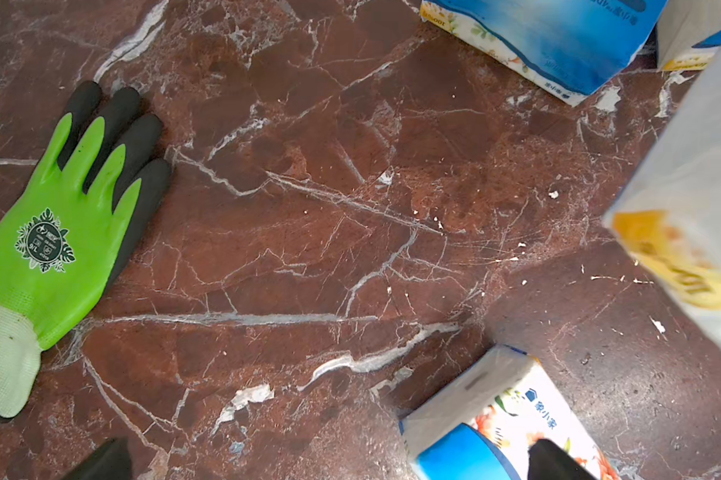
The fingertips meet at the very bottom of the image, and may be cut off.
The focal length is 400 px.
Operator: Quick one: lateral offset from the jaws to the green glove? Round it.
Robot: left by 20 cm
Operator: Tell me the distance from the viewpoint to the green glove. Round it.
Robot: about 29 cm
